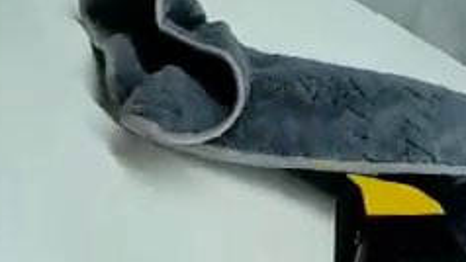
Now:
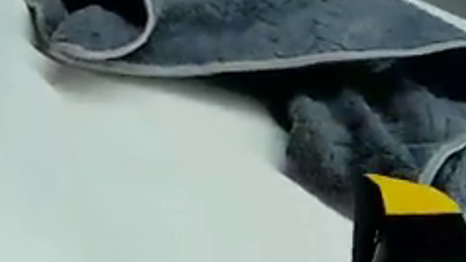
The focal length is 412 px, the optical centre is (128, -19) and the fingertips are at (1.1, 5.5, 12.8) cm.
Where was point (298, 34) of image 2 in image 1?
[388, 133]
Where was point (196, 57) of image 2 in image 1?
[281, 146]
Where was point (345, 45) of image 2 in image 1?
[436, 157]
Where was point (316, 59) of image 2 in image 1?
[405, 169]
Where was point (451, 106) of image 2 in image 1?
out of view
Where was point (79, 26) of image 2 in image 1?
[158, 96]
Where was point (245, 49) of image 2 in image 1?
[333, 144]
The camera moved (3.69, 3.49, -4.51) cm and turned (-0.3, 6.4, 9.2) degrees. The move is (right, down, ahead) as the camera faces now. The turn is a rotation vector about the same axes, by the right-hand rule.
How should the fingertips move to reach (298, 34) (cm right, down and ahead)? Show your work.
In image 1: (388, 133)
Lens distortion: too large to triangulate
Depth by eye ~ 28.4 cm
Right of the camera ~ 12.5 cm
Down from the camera ~ 3.9 cm
From the fingertips = (right, down, depth) - fingertips = (12.5, 3.9, 28.4) - (1.1, 5.5, 12.8) = (11.4, -1.6, 15.6) cm
Between the fingers? no
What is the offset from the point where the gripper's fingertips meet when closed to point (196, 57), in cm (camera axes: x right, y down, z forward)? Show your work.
In image 1: (281, 146)
Lens distortion: too large to triangulate
Depth by eye ~ 29.5 cm
Right of the camera ~ 5.0 cm
Down from the camera ~ 5.6 cm
From the fingertips = (right, down, depth) - fingertips = (5.0, 5.6, 29.5) - (1.1, 5.5, 12.8) = (3.9, 0.1, 16.7) cm
Between the fingers? no
